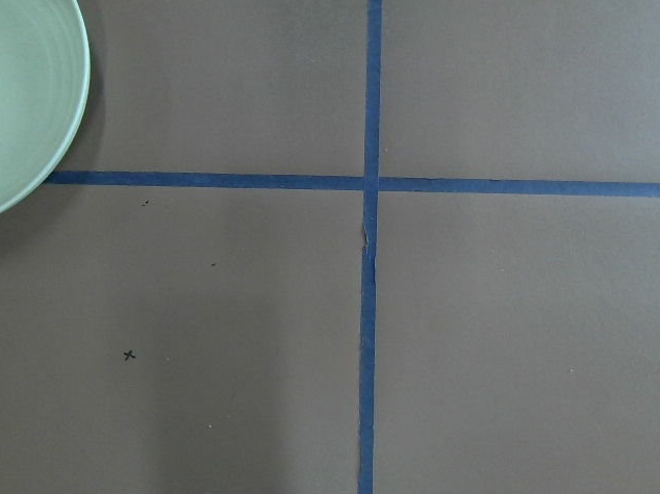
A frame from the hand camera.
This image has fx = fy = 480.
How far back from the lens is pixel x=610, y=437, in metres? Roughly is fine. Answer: 0.34 m.
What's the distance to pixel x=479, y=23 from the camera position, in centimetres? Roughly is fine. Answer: 36 cm.
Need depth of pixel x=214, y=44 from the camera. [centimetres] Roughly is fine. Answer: 35 cm.
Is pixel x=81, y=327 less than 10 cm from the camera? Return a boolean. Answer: False
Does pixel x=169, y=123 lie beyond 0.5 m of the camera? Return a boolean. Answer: False
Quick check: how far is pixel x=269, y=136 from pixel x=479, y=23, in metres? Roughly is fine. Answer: 0.18 m.
